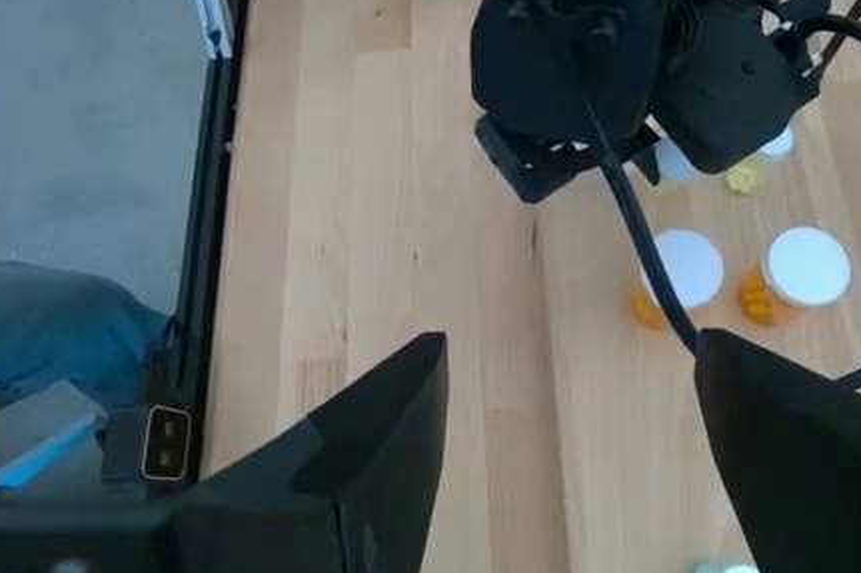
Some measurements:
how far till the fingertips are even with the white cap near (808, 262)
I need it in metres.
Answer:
0.235
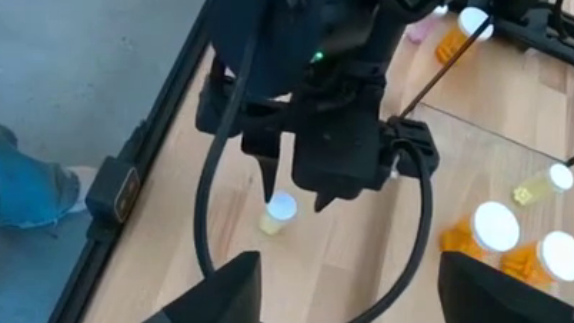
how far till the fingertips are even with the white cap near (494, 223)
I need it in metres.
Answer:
0.277
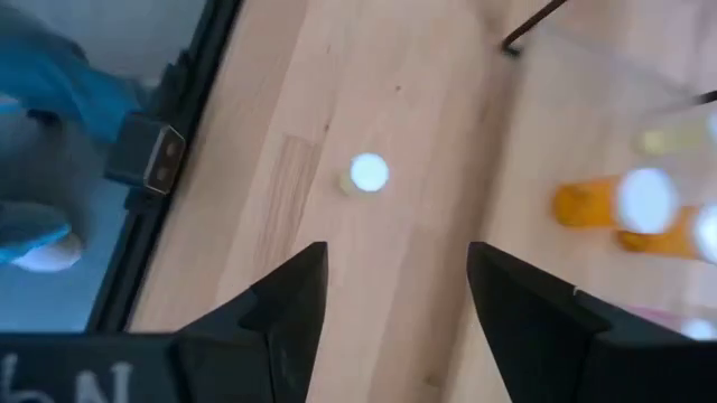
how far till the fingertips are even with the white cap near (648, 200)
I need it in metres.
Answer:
0.135
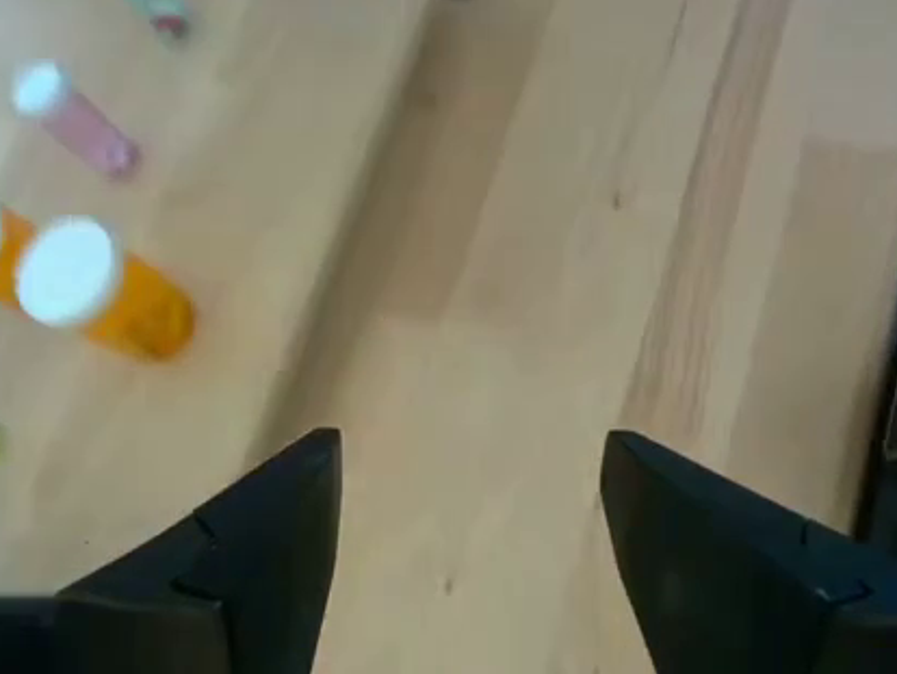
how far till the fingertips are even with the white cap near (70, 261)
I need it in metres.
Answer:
0.176
